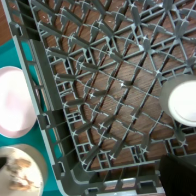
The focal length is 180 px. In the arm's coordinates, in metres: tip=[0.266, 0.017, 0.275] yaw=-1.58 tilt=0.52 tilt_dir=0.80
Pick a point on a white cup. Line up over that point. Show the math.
White cup: at (191, 102)
Where the gripper would land: (131, 106)
Error right in the image ≈ 0.081 m
Error up in the image ≈ 0.021 m
Image right, in the arm's axes = (cos(yaw), sin(yaw)) = (cos(-1.58), sin(-1.58)) = (-0.009, -1.000)
Image up, in the arm's axes = (-sin(yaw), cos(yaw)) = (1.000, -0.009)
Move = error right × image right + error up × image up = 0.081 × (-0.009, -1.000) + 0.021 × (1.000, -0.009) = (0.020, -0.081) m
New position = tip + move = (0.266, 0.017) + (0.020, -0.081) = (0.286, -0.064) m
Length of the move = √(0.020² + (-0.081)²) = 0.083 m
Lined up before moving (within 0.02 m)? 0.083 ≥ 0.02, so no
